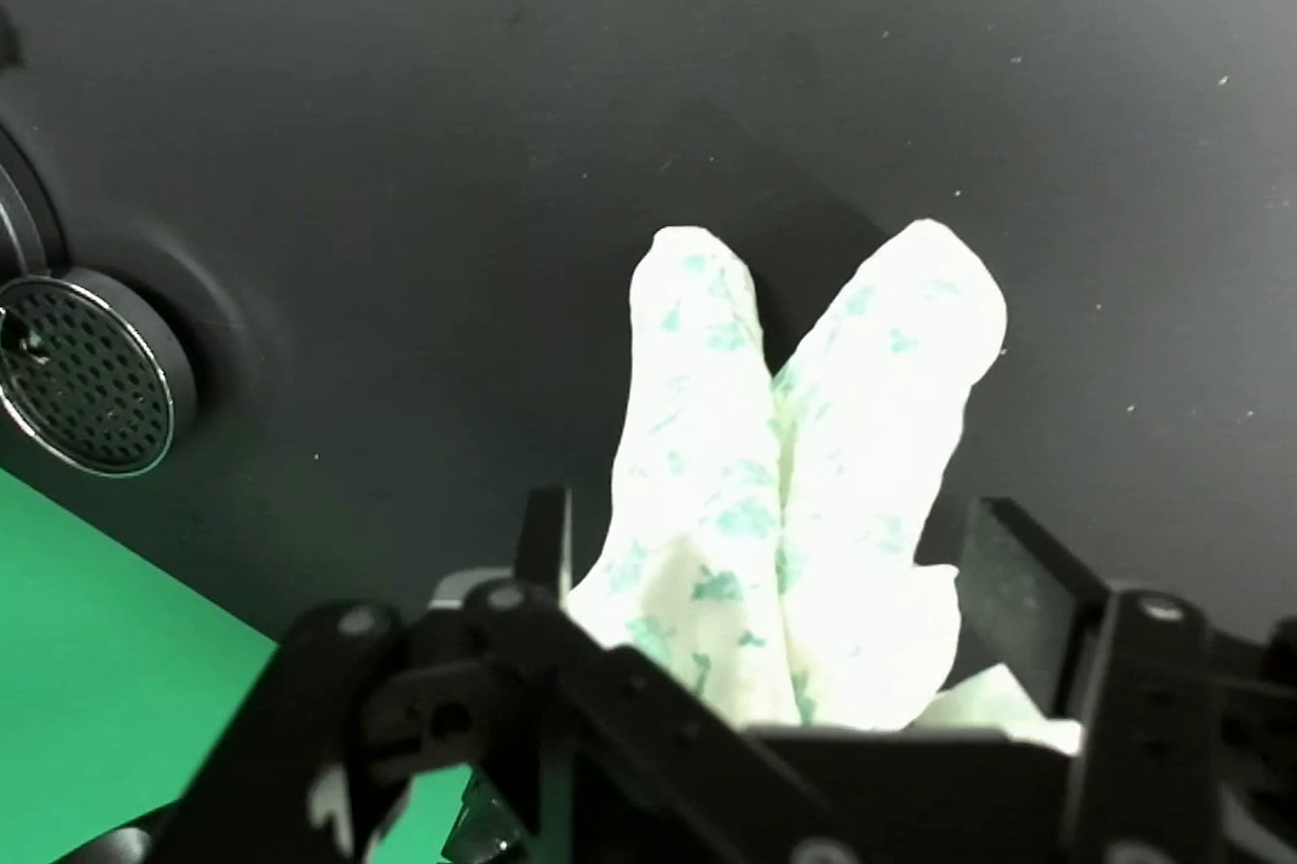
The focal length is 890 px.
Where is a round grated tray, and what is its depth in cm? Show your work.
Pixel: (84, 373)
Opposite edges: (3, 285), (168, 450)
Span in pixels = √((168 - 3)² + (450 - 285)²) = 233 px
Real span ≈ 9.0 cm
Depth = focal length · real span / span in pixels = 890 · 9.0 / 233 = 34.4 cm
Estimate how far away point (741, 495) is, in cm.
20.8
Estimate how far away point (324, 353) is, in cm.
37.2
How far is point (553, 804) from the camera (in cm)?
10.0
